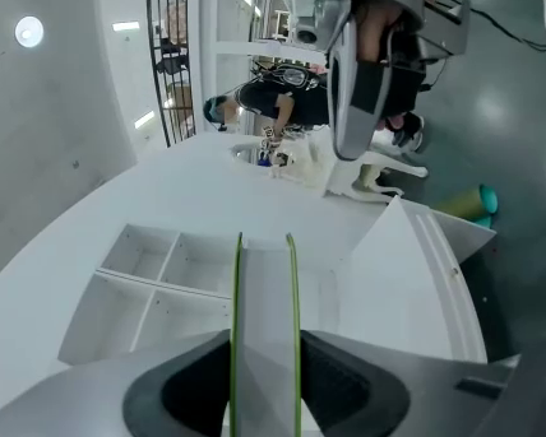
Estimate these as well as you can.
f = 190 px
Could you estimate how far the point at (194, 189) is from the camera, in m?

1.4 m

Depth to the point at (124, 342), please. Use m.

0.6 m

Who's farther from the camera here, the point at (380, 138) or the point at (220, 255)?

the point at (380, 138)

